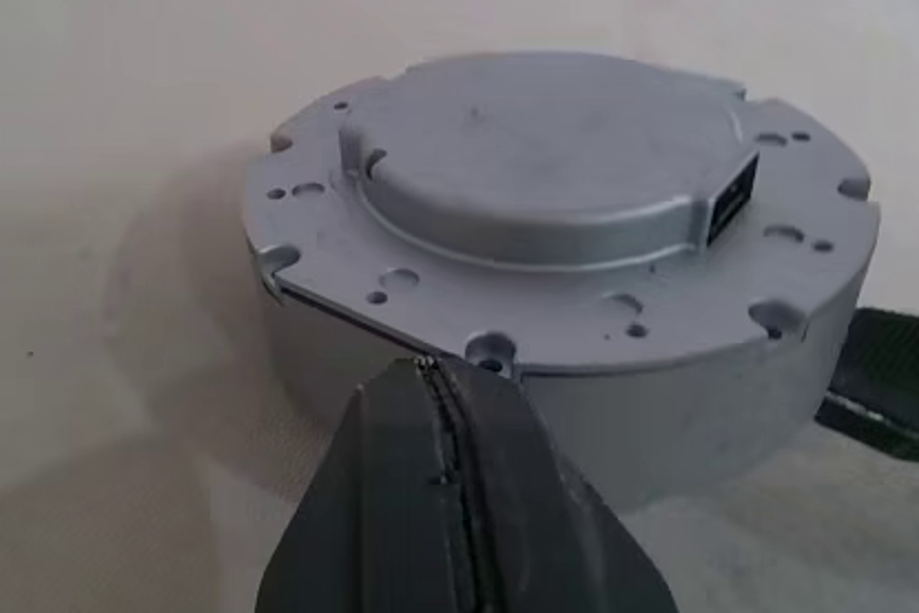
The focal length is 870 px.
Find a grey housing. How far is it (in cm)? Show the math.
Pixel: (634, 240)
Edge pixels: (251, 168), (841, 345)
Size in the image = √((841 − 251)² + (345 − 168)²) = 616 px
Physical size ≈ 9.1 cm
Depth = focal length × physical size / size in the image = 870 × 9.1 / 616 = 12.9 cm
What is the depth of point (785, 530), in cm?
14.9
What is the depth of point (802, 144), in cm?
14.3
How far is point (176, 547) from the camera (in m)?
0.12
